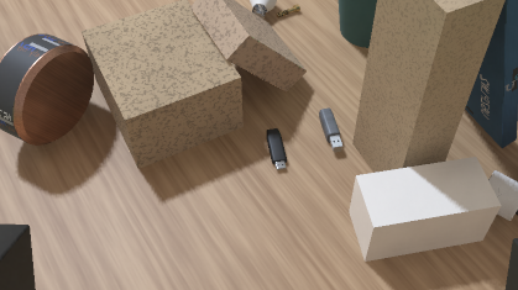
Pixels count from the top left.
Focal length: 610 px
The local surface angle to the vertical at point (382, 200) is 90°.
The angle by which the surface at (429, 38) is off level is 90°.
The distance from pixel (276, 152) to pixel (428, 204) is 0.134 metres.
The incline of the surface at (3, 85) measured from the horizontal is 43°.
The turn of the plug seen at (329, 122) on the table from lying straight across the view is 79°.
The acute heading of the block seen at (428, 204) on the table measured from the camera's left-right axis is 10°.
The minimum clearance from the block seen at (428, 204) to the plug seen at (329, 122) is 0.055 metres.
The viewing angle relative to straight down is 38°.
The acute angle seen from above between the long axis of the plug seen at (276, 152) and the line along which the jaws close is 78°.
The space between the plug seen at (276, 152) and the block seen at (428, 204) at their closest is 0.061 metres.
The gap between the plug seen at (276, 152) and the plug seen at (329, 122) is 0.036 metres.
